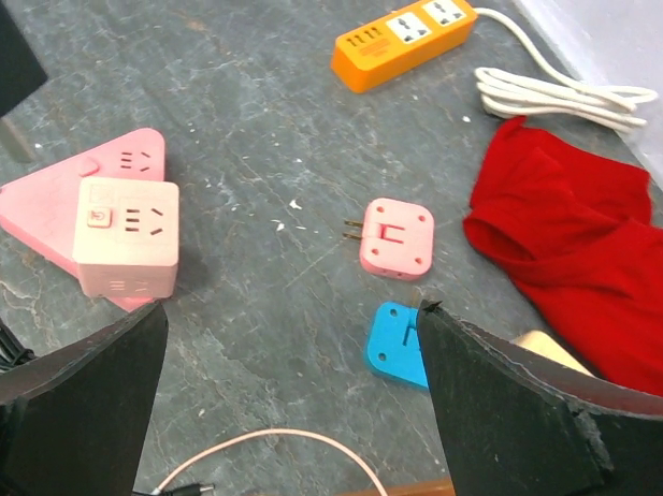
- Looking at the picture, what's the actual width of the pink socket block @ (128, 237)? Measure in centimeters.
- roughly 5.9 centimeters
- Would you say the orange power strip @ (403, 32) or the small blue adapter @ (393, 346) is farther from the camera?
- the orange power strip
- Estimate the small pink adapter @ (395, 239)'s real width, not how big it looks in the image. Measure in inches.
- roughly 2.3 inches
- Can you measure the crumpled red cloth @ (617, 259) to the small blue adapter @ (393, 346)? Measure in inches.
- roughly 7.1 inches
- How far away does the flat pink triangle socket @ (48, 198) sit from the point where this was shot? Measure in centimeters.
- roughly 33.0 centimeters
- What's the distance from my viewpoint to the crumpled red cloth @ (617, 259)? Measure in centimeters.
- roughly 34.4 centimeters
